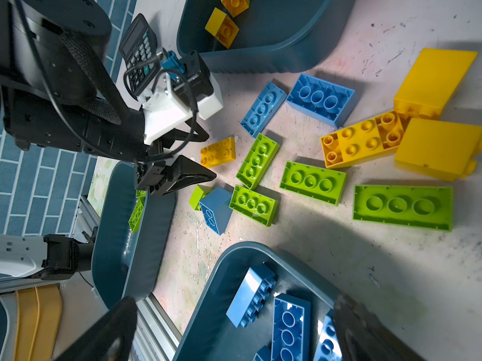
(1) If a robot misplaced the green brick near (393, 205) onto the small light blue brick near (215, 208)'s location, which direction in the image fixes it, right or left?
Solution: Right
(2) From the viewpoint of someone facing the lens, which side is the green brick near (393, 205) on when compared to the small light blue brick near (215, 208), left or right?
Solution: Left
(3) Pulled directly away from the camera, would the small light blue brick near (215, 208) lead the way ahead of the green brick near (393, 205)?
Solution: Yes
